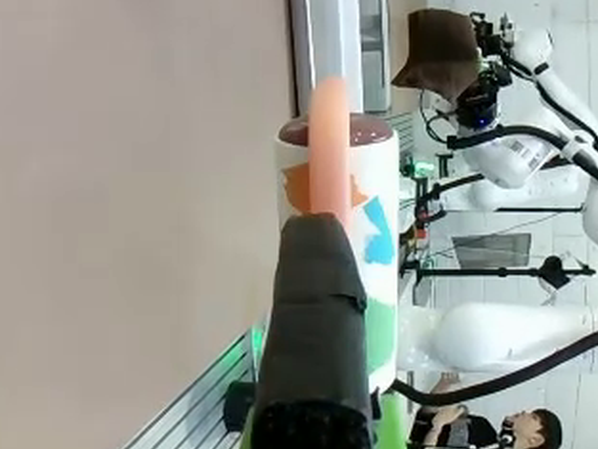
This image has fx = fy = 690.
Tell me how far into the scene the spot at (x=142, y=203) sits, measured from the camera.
493 mm

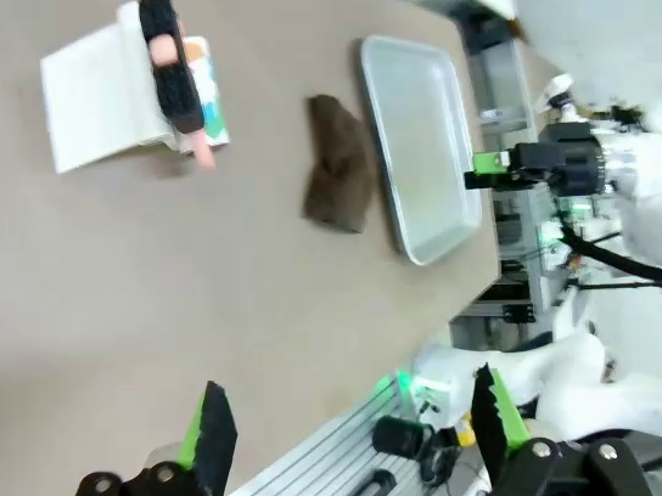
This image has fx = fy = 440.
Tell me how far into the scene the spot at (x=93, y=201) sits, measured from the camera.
334 mm

